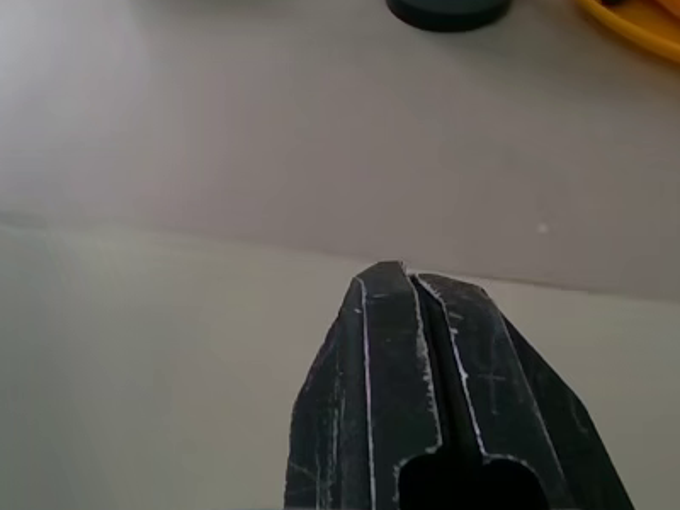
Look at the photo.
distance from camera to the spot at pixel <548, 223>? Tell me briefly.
Its depth is about 19.5 cm.
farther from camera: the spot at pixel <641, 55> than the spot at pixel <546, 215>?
Yes
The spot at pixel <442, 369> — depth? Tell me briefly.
6.9 cm or so.
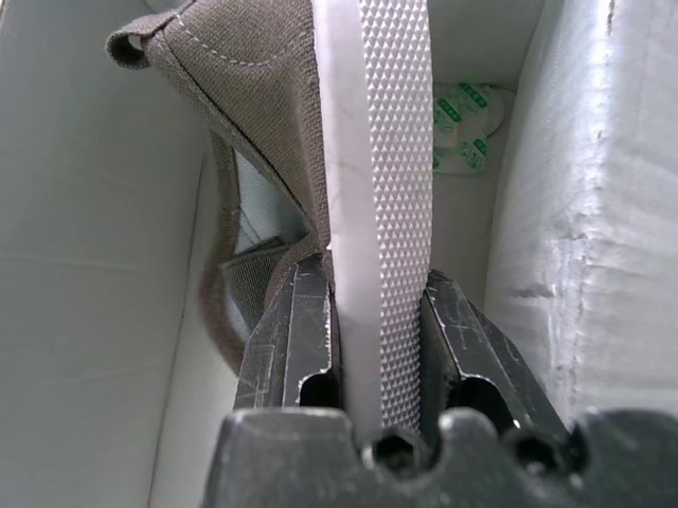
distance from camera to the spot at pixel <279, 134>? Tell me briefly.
Its depth is about 9.3 cm.
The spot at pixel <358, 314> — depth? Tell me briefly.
6.8 cm or so.
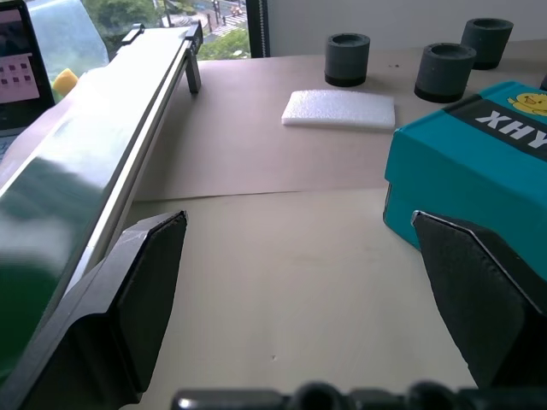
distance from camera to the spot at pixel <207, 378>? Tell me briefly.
Its depth is about 19.5 cm.
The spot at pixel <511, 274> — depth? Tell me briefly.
6.4 cm or so.
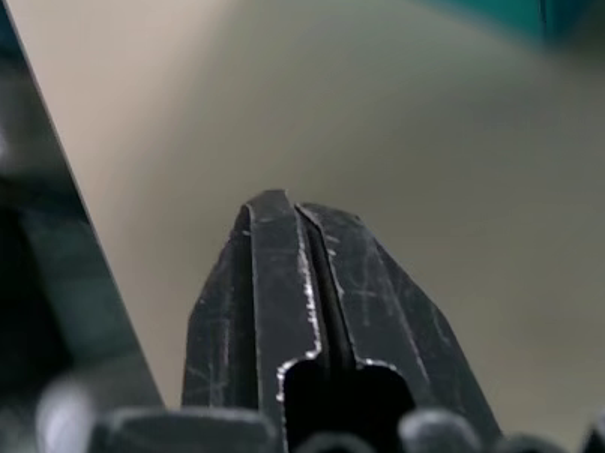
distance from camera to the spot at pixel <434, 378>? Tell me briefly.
Its depth is about 6.4 cm.
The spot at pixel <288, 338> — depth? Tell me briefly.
6.3 cm or so.
